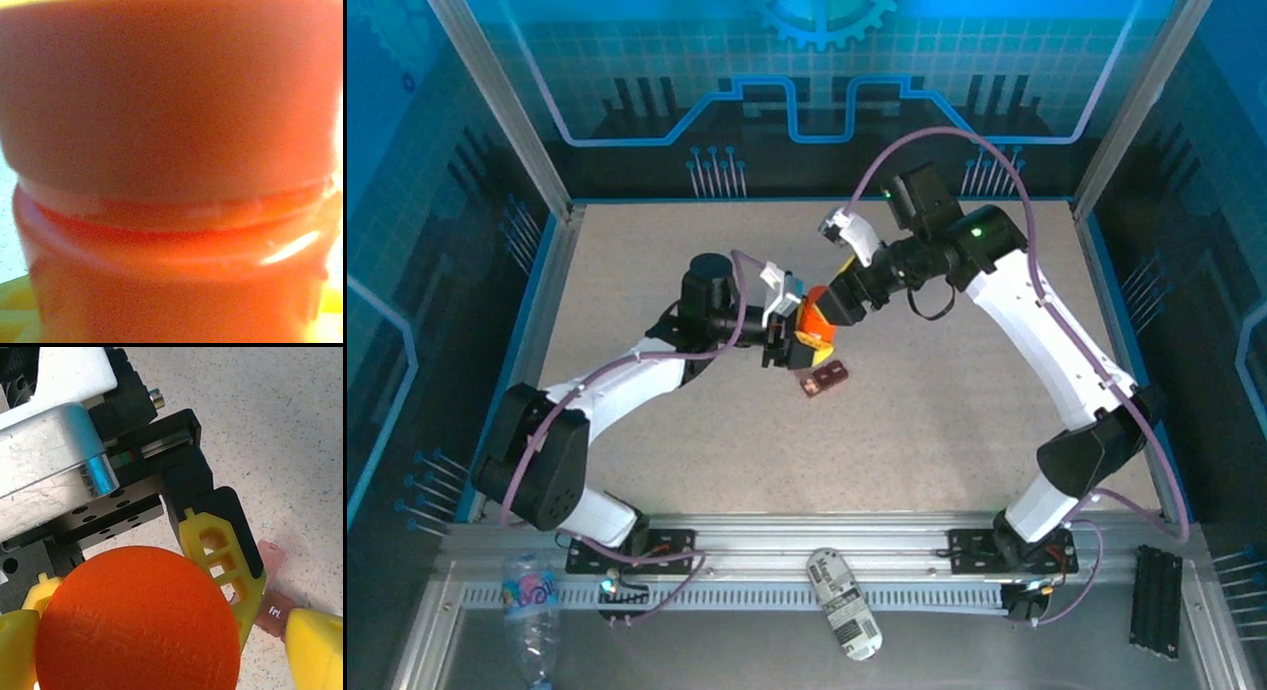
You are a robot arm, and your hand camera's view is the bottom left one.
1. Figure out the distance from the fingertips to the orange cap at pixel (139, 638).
0.4 inches
